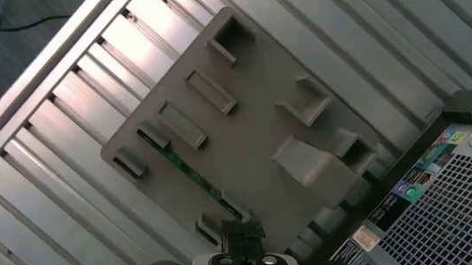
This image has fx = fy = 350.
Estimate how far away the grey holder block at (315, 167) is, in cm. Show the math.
Real size ≈ 2.7 cm
Edges: (302, 184), (328, 153)
Size in the image = sqrt((328 - 302)^2 + (184 - 153)^2) = 40 px
Depth = focal length * real size / size in the image = 350 * 2.7 / 40 = 23.6 cm
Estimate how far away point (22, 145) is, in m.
0.369
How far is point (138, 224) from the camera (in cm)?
37.1
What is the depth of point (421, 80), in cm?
37.2
